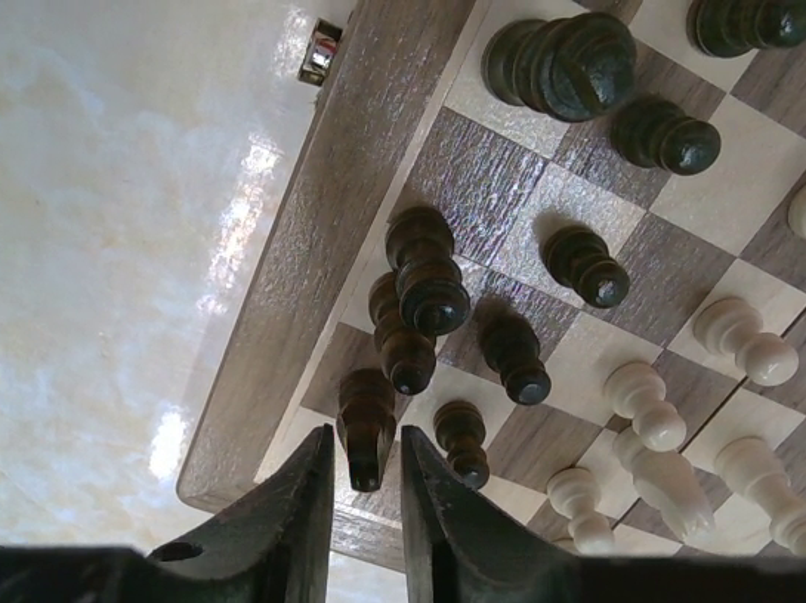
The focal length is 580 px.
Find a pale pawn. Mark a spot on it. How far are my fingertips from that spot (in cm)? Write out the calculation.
Where the fingertips would meet: pixel (368, 438), depth ≈ 14.9 cm
Pale pawn: pixel (729, 325), depth ≈ 15.4 cm
Ahead = object depth - fingertip depth = 15.4 - 14.9 = 0.5 cm
Right of the fingertips ≈ 9.7 cm
Down from the fingertips ≈ -2.9 cm
Total distance = sqrt(ahead^2 + right^2 + down^2) = sqrt(0.5^2 + 9.7^2 + (-2.9)^2) = 10.1 cm
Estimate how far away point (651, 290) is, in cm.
15.8
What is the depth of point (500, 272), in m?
0.155
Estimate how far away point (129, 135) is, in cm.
15.8
